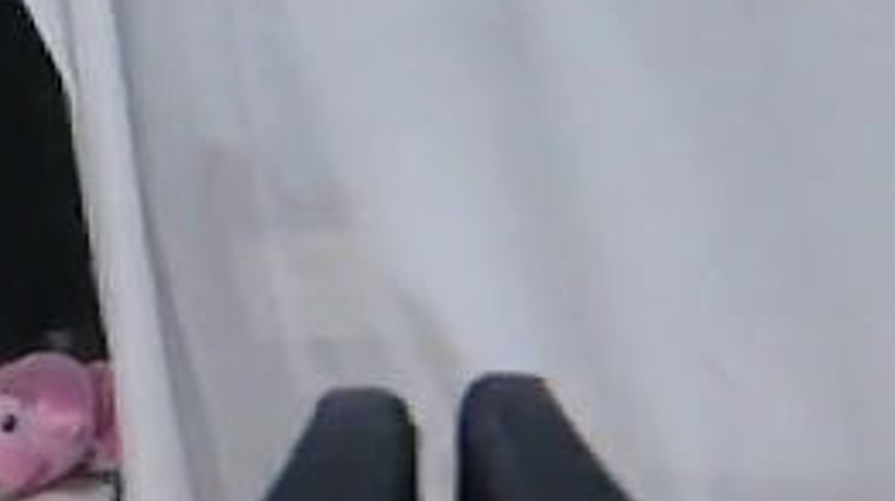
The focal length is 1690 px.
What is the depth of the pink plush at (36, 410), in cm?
175.7
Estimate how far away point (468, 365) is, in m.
1.060
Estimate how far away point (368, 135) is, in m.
1.055
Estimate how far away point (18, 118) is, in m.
2.038
